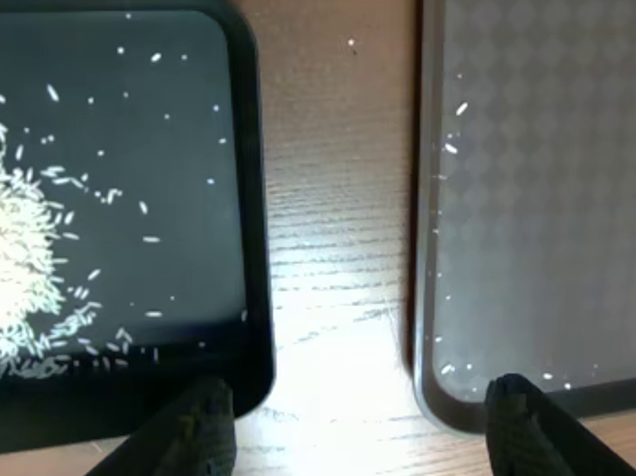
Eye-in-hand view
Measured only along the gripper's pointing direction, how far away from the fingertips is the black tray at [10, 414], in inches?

Around 4.9 in forward.

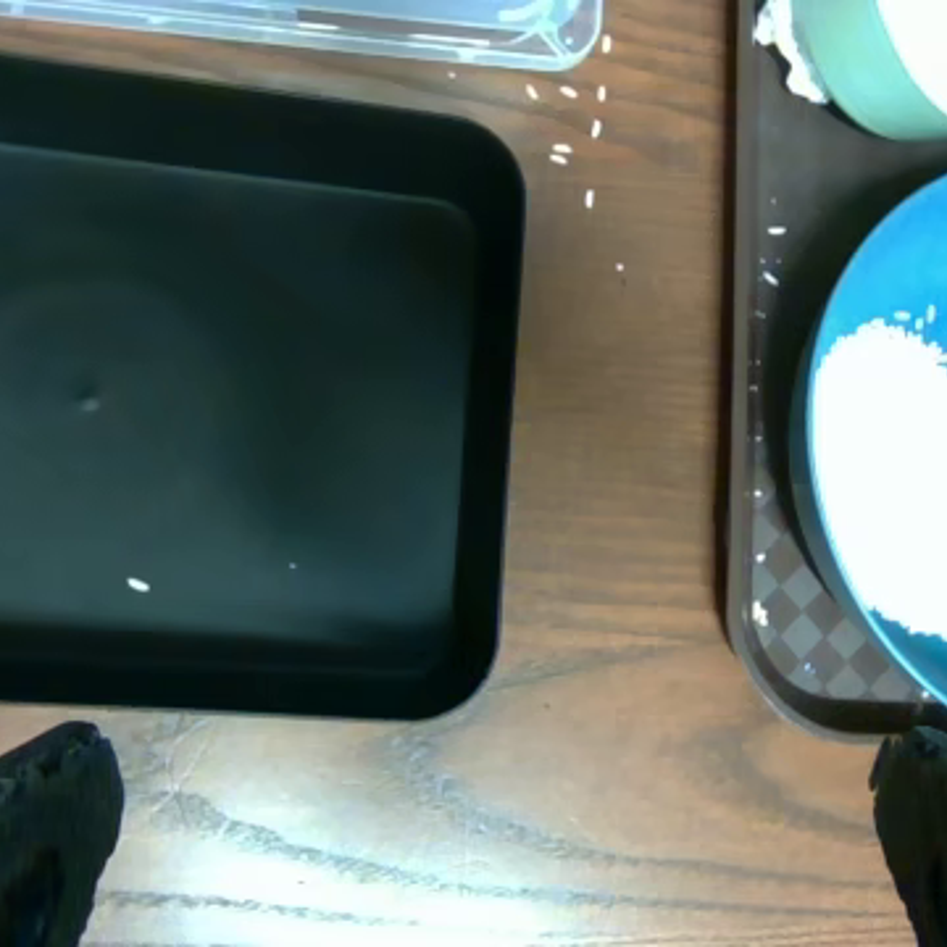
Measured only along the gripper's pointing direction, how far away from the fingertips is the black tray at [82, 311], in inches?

Around 7.9 in forward.

